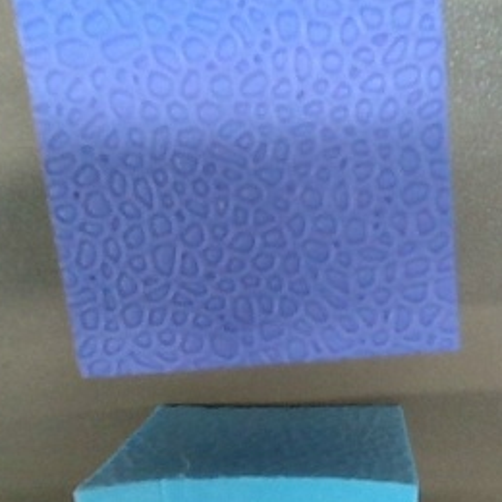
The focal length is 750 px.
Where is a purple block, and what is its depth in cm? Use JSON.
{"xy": [240, 107], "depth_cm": 16.3}
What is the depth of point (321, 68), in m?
0.16
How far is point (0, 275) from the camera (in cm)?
17.9
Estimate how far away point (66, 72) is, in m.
0.16
